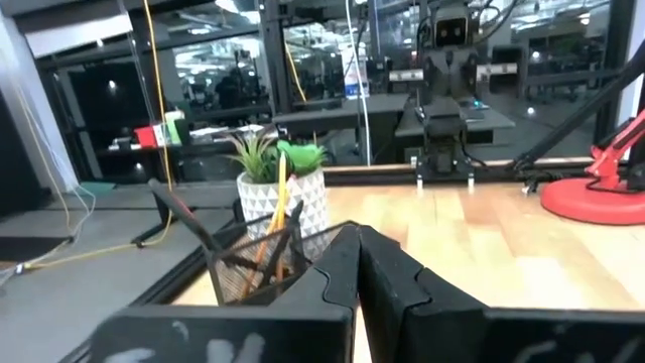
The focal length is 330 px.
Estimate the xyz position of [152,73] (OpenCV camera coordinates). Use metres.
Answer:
(-1.893, -1.222, 3.546)

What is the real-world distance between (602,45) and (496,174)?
354.1cm

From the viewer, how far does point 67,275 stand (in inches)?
89.80

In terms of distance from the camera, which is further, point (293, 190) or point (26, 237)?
point (26, 237)

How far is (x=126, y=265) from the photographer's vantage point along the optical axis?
7.627 feet

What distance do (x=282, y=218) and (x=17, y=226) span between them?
438.3cm

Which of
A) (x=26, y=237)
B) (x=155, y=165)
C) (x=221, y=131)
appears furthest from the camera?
(x=26, y=237)

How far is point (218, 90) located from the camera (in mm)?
3627

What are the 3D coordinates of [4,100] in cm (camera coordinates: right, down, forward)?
(-349.8, -91.9, 352.8)

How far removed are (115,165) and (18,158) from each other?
3.046 ft

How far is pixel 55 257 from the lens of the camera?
2575 mm

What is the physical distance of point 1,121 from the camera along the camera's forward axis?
137.89 inches

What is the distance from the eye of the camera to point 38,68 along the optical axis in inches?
151.10

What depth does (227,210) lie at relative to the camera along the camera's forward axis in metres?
3.128

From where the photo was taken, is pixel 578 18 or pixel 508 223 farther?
pixel 578 18

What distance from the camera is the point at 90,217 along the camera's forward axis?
3392mm

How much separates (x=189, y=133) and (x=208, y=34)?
5.947ft

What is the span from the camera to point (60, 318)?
5.982ft

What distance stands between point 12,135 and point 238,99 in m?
2.537

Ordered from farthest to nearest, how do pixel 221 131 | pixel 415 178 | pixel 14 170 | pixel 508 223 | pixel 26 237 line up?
pixel 14 170 → pixel 26 237 → pixel 221 131 → pixel 415 178 → pixel 508 223

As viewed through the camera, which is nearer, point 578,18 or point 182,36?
point 578,18

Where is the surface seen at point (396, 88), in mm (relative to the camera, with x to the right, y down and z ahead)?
(111, -151, 510)

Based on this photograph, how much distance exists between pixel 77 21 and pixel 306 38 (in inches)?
109.89
